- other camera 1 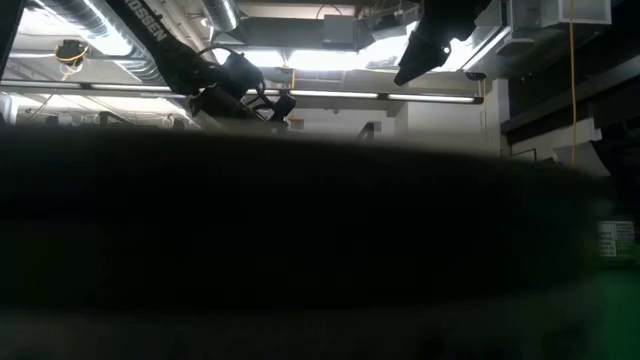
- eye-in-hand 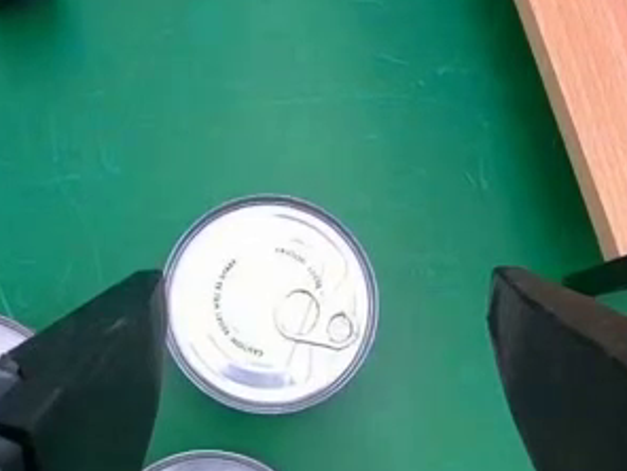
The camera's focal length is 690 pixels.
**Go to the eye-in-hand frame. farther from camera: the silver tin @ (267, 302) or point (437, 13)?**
point (437, 13)

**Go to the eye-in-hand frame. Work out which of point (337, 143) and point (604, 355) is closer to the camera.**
point (604, 355)

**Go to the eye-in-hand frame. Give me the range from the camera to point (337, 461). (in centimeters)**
29.2 cm

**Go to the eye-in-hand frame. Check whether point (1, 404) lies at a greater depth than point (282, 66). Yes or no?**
no

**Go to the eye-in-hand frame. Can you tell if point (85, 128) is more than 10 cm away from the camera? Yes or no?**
yes

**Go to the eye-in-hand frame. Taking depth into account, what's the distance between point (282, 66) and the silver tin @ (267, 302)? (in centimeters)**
12.4 cm

